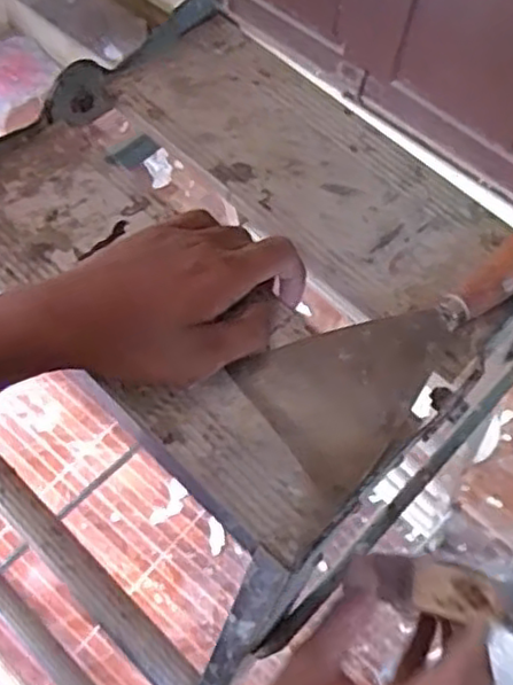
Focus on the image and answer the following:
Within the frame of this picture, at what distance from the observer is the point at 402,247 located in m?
0.44

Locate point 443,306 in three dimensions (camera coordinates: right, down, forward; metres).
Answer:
(0.102, -0.019, 0.412)

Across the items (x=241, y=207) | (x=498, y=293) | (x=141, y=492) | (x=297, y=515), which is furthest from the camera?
(x=141, y=492)

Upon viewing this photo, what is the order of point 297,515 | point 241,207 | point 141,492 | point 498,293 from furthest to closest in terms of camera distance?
point 141,492 → point 241,207 → point 498,293 → point 297,515

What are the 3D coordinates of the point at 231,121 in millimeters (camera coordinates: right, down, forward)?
(-16, -142, 480)

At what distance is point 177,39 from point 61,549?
417mm

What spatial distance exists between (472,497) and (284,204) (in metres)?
2.08

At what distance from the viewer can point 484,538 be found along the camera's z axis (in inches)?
90.62

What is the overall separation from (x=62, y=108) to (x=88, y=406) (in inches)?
77.38

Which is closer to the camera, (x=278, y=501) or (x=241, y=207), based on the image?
(x=278, y=501)

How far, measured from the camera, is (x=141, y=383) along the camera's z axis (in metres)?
0.38

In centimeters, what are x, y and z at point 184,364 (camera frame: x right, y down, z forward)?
(-3.6, 1.1, 37.4)

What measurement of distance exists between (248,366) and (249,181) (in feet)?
0.40

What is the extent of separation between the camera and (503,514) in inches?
90.83

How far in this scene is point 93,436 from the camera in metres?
2.33

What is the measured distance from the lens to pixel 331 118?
0.48 meters

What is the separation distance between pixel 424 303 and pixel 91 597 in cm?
39.1

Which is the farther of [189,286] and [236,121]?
[236,121]

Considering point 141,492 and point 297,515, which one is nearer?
point 297,515

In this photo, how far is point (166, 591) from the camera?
2.14m

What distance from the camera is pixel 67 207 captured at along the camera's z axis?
436 mm

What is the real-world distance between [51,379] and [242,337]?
205.9cm

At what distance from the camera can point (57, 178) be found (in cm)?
44.6
